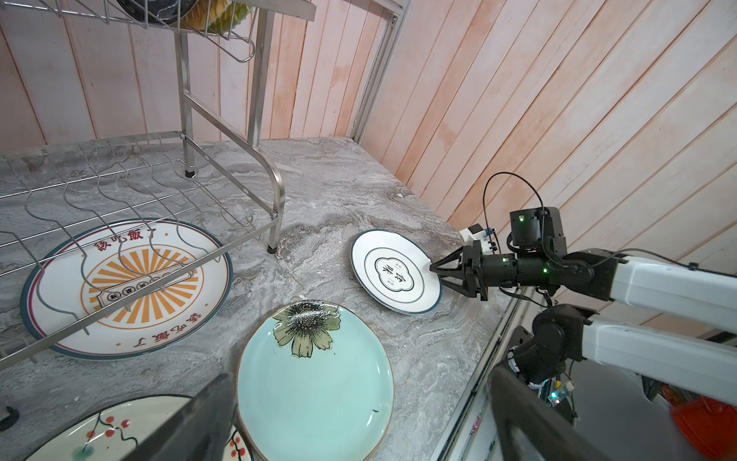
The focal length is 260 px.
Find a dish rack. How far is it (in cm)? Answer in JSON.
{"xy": [121, 160], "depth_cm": 46.3}
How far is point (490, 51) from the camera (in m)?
0.647
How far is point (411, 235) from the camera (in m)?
0.628
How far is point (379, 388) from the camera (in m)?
0.348
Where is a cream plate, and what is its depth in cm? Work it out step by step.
Pixel: (390, 263)
Opposite edges: (356, 239), (435, 305)
Apparent span = √((435 - 356)² + (305 - 239)²) = 103 px
True span ≈ 19.7 cm
Depth = focal length × true span / apparent span = 260 × 19.7 / 103 = 49.7 cm
